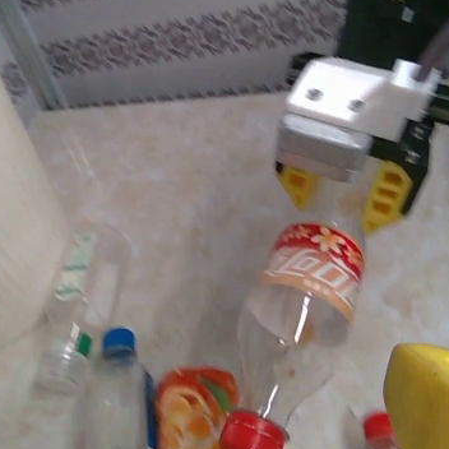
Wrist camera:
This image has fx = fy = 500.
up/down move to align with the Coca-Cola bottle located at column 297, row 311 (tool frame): 9.6 centimetres down
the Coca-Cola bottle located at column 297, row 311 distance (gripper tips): 17.4 centimetres
